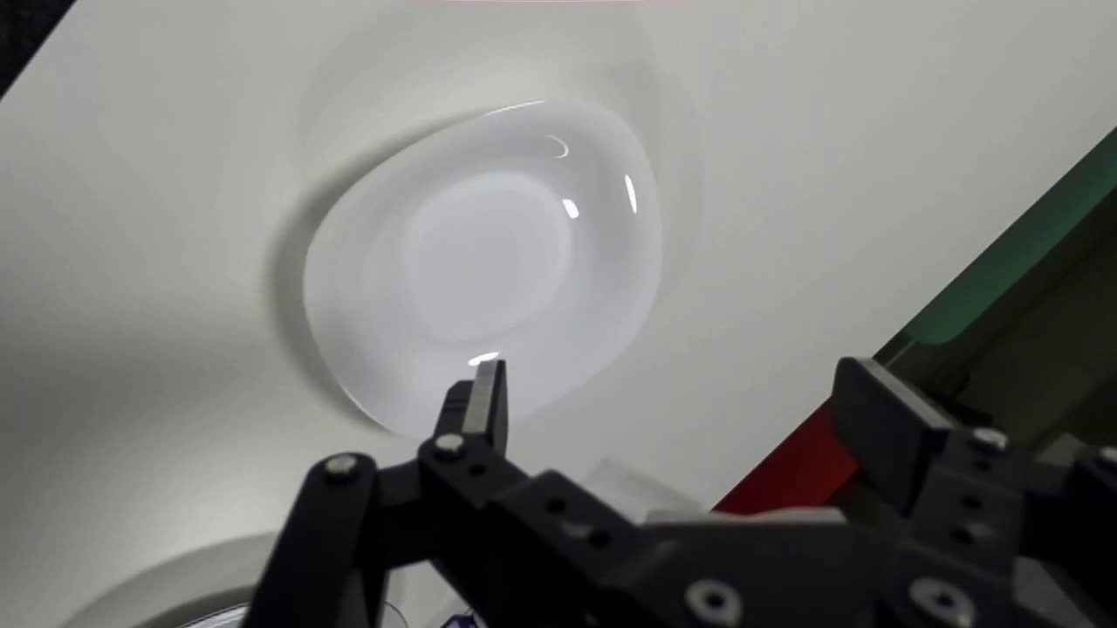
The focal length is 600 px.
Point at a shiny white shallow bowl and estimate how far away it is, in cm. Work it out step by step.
Location: (486, 251)
Edges: (321, 354), (654, 187)
Apparent size = √((654 − 321)² + (354 − 187)²) = 373 px
Real size ≈ 21.0 cm
Distance = focal length × real size ÷ apparent size = 600 × 21.0 ÷ 373 = 33.8 cm
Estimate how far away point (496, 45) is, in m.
0.295
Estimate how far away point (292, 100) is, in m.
0.267
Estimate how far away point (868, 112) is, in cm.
45.0
